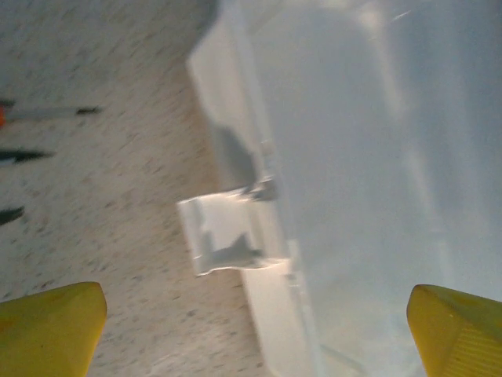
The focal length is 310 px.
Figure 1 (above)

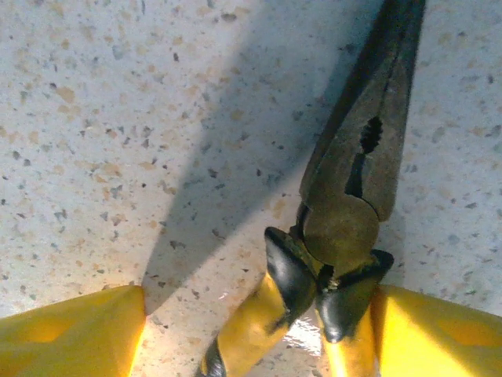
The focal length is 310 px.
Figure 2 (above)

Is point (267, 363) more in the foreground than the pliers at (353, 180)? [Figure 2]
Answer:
No
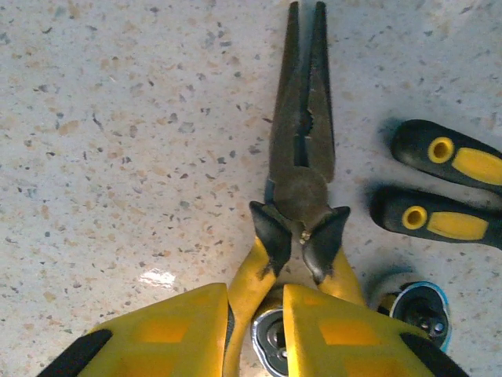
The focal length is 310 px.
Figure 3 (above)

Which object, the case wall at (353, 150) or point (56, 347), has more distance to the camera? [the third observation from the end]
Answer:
The case wall at (353, 150)
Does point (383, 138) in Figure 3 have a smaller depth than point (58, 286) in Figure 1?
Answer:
Yes
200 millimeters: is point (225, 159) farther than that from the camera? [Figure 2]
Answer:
No
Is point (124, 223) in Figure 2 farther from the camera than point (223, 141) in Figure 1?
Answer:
No
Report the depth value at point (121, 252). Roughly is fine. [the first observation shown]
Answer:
193 millimeters
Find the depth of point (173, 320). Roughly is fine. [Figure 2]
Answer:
95 millimeters
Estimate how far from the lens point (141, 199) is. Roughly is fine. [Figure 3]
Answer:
113 millimeters
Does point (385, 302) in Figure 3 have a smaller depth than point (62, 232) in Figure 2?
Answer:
No
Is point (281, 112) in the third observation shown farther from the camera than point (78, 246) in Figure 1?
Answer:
No
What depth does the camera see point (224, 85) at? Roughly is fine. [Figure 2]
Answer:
77 millimeters
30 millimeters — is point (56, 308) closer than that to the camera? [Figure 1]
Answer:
No
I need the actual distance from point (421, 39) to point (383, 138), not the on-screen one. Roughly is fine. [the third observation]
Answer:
34 millimeters
